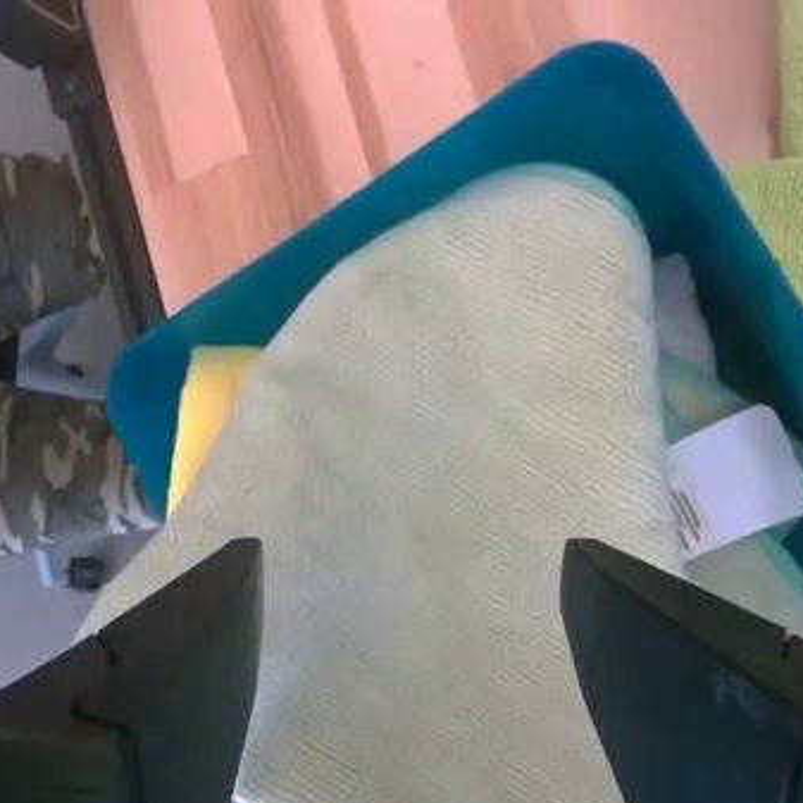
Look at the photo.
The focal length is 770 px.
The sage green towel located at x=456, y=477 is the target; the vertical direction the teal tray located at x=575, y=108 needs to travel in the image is down.
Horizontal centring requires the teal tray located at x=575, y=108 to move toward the left.
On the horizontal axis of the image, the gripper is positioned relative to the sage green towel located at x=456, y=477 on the left.
